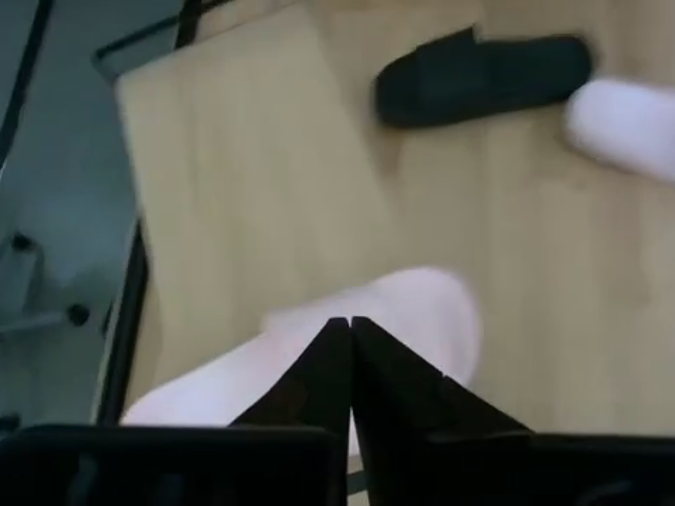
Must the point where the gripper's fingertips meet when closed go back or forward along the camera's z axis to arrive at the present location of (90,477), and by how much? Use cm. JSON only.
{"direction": "back", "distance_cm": 7.6}

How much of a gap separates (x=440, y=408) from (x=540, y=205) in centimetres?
47.1

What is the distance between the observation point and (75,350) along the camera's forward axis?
1237 millimetres

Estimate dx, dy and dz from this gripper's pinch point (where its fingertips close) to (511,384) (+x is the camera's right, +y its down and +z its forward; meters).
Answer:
(0.159, 0.103, 0.325)

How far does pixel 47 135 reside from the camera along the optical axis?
1.501m

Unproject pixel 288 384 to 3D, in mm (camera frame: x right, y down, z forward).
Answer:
(-8, 20, 70)

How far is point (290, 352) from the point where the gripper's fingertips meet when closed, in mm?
223

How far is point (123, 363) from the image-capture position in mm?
469

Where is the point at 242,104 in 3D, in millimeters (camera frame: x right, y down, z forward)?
(-101, -157, 478)

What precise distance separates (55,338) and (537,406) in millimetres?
1300

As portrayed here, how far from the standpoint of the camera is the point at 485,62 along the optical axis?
0.507 metres

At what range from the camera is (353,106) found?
55.3 centimetres

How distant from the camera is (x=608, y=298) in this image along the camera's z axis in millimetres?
448

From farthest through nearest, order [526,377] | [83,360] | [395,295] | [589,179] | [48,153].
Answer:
1. [48,153]
2. [83,360]
3. [589,179]
4. [526,377]
5. [395,295]

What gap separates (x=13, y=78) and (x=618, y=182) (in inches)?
76.98

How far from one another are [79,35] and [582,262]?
6.097 feet

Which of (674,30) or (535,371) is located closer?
(535,371)

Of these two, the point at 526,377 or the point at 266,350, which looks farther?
the point at 526,377

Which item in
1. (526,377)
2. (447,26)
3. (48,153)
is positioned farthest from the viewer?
(48,153)

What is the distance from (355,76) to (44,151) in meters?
1.374

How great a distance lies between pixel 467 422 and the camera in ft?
0.194

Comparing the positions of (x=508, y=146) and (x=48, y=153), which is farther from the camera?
(x=48, y=153)

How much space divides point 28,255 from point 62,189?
240mm

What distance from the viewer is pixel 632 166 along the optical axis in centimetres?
47.7

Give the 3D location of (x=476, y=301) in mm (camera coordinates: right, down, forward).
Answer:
(137, 49, 463)

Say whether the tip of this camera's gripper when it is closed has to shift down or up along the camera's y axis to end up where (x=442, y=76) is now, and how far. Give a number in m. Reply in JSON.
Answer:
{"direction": "up", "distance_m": 0.204}

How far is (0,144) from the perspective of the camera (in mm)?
1519
